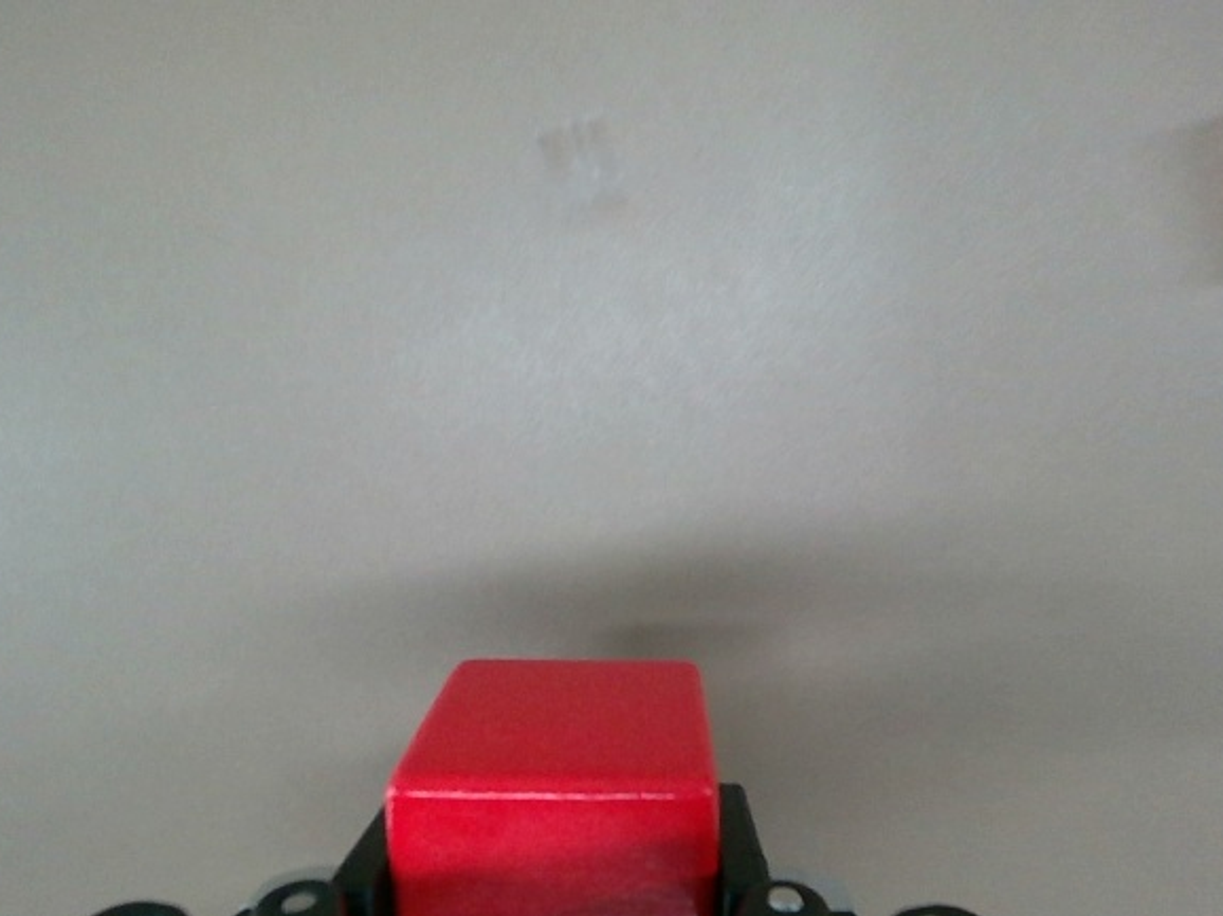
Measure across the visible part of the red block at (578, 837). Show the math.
Real size ≈ 4.8 cm
Endpoints: (390, 837), (716, 837)
Apparent size = 716 − 390 = 326 px
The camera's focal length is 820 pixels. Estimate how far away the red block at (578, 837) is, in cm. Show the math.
Depth = focal length × real size / apparent size = 820 × 4.8 / 326 = 12.1 cm
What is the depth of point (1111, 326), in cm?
25.5
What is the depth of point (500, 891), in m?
0.120
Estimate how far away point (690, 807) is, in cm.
11.8
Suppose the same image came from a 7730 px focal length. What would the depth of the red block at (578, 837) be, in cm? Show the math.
Depth = focal length × real size / apparent size = 7730 × 4.8 / 326 = 113.8 cm
